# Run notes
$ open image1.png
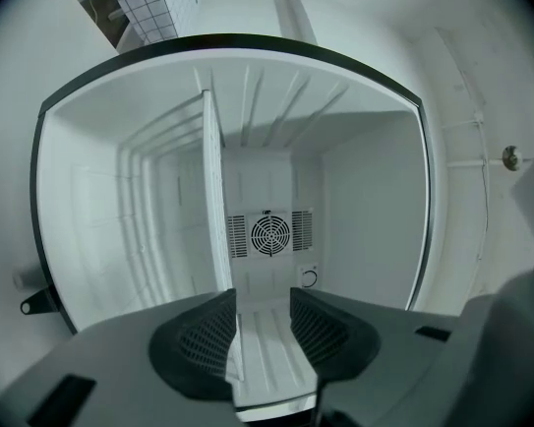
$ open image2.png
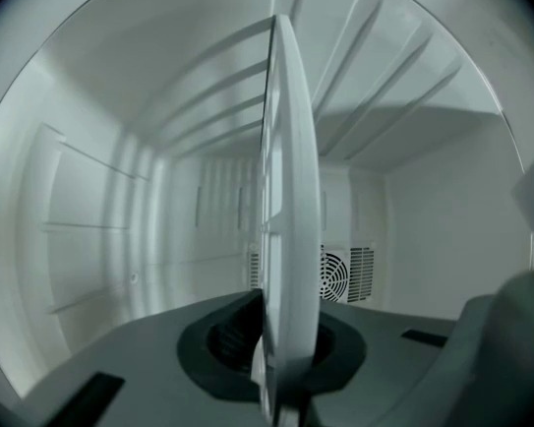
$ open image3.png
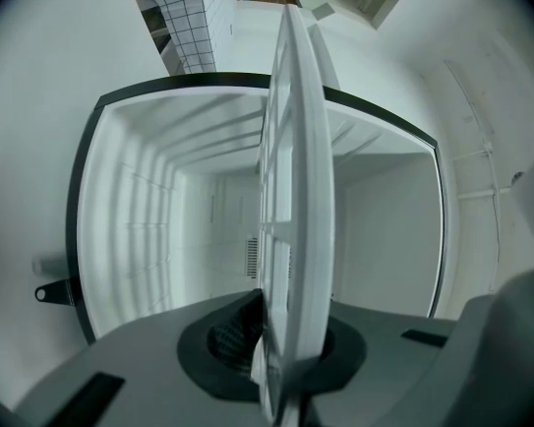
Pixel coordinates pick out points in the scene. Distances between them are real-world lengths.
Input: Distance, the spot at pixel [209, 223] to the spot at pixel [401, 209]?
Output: The distance is about 34.5 cm.
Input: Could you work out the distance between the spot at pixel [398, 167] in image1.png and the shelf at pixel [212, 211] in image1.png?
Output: That's roughly 23.7 cm.
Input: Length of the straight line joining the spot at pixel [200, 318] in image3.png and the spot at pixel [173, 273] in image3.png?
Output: Straight line: 25.1 cm.
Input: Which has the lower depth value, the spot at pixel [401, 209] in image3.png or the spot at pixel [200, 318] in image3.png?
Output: I'd say the spot at pixel [200, 318] in image3.png.
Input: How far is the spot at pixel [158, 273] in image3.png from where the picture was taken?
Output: I'd say 21.0 cm.
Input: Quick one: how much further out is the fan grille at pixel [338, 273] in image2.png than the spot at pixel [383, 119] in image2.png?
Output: The fan grille at pixel [338, 273] in image2.png sits 8.5 cm further back.
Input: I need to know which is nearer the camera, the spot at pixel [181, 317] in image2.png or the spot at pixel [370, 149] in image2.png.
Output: The spot at pixel [181, 317] in image2.png is closer.
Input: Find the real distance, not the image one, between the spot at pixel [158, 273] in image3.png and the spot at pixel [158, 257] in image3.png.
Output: Around 2.8 cm, point to point.
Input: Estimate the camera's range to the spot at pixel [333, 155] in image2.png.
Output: Roughly 19.6 cm.
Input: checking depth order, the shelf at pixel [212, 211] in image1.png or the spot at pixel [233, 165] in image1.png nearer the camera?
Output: Pretty sure it's the shelf at pixel [212, 211] in image1.png.
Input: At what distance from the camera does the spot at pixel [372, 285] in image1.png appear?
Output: It's about 21.0 cm away.
